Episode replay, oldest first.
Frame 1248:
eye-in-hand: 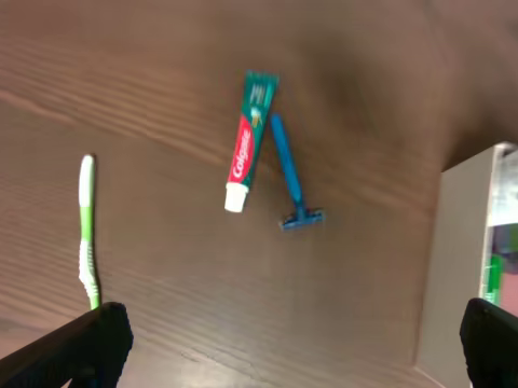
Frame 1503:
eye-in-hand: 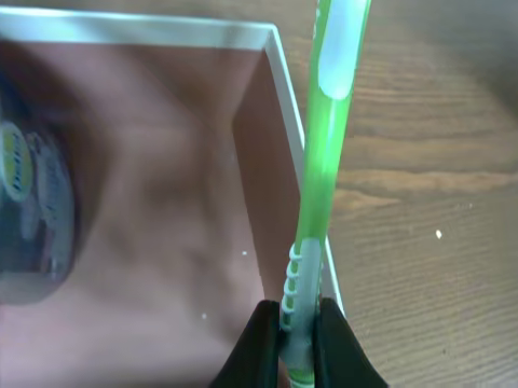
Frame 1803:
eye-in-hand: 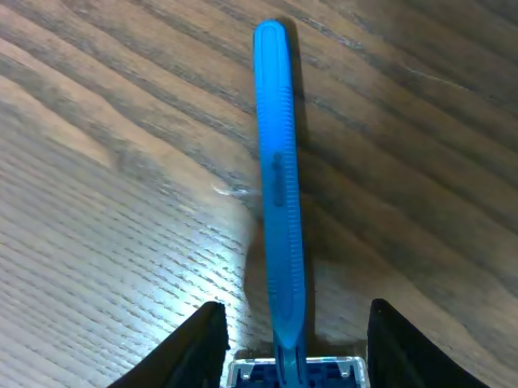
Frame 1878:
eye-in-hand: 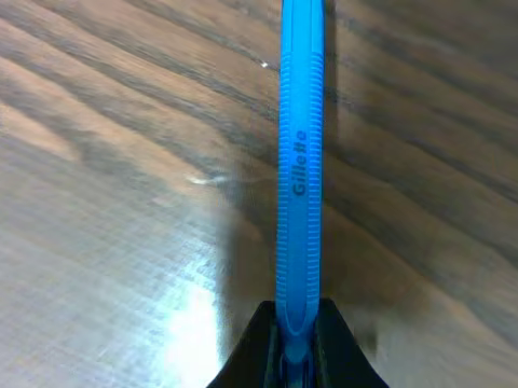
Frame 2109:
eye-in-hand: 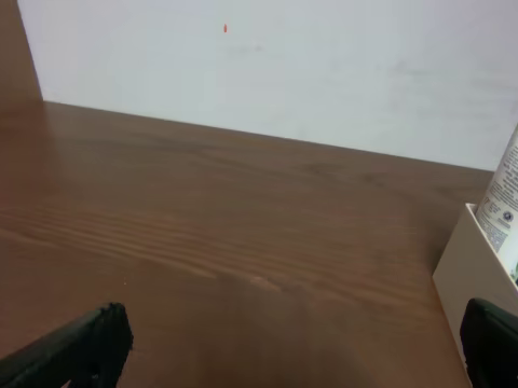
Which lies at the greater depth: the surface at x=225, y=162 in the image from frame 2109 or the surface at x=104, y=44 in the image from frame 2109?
surface at x=104, y=44 in the image from frame 2109

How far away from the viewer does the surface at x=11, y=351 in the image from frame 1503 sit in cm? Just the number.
16.7

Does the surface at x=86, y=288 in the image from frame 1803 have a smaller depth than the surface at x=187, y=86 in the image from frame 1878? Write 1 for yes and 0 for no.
0

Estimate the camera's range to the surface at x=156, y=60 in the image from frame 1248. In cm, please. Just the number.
37.2

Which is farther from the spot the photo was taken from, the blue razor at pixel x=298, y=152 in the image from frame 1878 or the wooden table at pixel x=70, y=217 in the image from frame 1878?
wooden table

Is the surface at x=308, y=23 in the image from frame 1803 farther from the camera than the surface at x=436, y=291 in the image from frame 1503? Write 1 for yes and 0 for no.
0

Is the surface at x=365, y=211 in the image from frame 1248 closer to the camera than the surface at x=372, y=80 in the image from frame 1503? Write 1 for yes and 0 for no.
0

